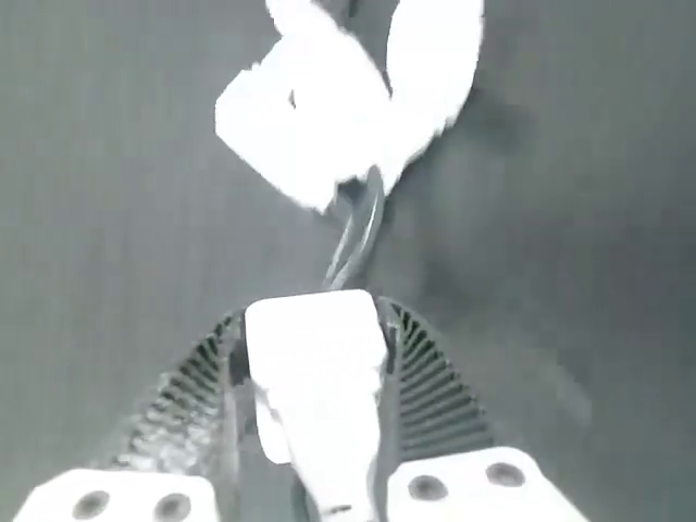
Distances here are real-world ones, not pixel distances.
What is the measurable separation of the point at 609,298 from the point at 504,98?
9.2 centimetres

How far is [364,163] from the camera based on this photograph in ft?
0.651

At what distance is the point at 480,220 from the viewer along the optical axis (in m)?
0.207

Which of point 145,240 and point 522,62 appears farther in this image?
point 145,240

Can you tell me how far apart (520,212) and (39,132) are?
0.251 metres

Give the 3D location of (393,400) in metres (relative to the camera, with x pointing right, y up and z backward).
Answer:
(0.010, -0.028, -0.096)

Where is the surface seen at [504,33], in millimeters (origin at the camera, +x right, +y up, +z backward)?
(69, 95, -212)

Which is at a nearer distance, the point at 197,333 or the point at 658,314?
the point at 658,314

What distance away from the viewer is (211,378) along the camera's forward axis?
99mm

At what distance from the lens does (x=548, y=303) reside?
0.646 ft

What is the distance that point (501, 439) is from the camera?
8.6 cm

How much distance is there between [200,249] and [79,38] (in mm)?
139

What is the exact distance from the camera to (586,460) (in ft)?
0.618

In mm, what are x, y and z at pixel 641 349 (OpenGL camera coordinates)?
(113, -36, -188)

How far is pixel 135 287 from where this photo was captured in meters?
0.243

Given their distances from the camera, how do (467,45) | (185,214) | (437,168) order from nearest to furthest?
(467,45), (437,168), (185,214)

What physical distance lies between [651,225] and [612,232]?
1.4cm

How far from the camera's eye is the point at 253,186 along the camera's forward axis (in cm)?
23.3

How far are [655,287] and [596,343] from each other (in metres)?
0.030

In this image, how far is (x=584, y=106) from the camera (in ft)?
0.659

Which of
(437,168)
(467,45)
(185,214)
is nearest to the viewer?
(467,45)

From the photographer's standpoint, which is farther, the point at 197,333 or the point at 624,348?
the point at 197,333

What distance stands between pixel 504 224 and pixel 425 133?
0.050m
